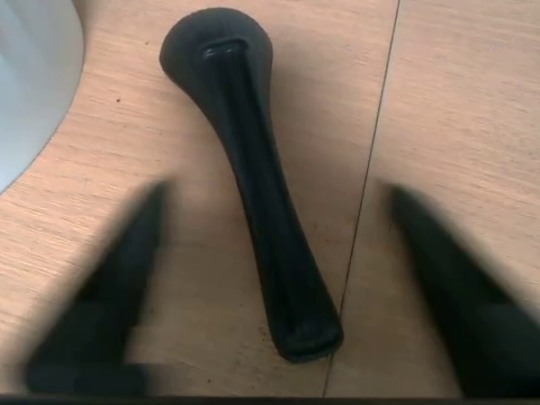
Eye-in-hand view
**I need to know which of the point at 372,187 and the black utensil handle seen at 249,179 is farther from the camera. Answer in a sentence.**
Of the point at 372,187 and the black utensil handle seen at 249,179, the camera is farther from the point at 372,187.

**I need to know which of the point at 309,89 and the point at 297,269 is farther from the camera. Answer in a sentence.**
Of the point at 309,89 and the point at 297,269, the camera is farther from the point at 309,89.

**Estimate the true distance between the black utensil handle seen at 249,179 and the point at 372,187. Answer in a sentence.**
Measured in 3D, the distance from the black utensil handle seen at 249,179 to the point at 372,187 is 5.3cm.

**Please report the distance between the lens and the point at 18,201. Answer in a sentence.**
The camera depth at the point at 18,201 is 12.9cm.

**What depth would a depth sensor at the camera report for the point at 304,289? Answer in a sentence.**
The range from the camera to the point at 304,289 is 11.1cm.

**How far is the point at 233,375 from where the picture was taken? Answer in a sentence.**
The point at 233,375 is at a depth of 11.5cm.

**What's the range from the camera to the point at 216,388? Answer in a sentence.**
The distance from the camera to the point at 216,388 is 11.3cm.

